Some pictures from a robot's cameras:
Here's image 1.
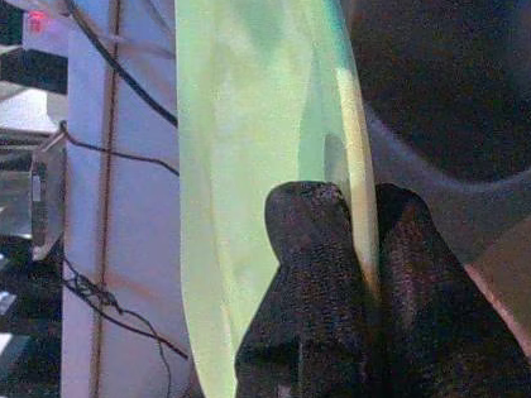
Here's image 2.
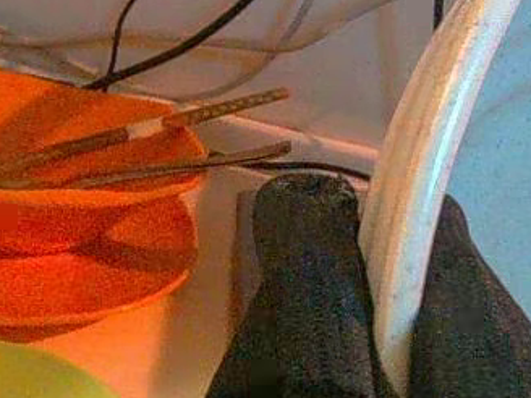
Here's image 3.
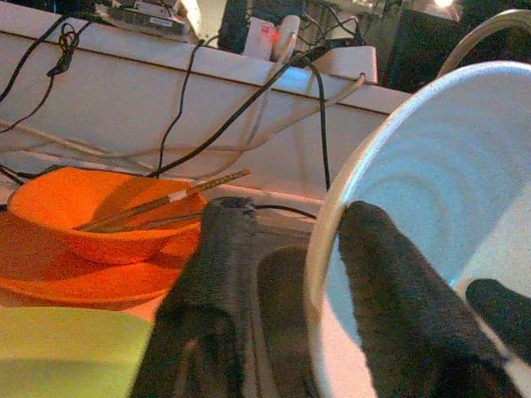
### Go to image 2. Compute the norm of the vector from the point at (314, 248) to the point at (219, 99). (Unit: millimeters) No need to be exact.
roughly 468 millimeters

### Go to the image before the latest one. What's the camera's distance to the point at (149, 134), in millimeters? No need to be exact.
roughly 402 millimeters

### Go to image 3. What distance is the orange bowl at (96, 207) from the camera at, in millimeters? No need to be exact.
roughly 397 millimeters

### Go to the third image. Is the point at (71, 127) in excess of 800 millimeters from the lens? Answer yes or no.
no

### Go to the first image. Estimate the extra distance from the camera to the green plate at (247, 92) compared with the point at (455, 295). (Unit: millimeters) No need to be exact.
roughly 117 millimeters

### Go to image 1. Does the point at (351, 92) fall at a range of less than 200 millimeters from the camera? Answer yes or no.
yes

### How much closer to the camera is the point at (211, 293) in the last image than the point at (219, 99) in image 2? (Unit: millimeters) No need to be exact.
468 millimeters

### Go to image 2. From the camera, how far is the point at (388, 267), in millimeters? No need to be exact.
roughly 66 millimeters

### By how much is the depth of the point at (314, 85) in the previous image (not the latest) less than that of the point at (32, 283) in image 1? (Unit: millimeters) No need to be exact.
126 millimeters

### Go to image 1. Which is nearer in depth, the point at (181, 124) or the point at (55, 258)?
the point at (181, 124)

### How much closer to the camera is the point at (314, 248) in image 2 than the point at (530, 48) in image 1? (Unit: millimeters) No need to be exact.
310 millimeters

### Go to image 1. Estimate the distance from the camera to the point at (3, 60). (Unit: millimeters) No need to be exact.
roughly 567 millimeters

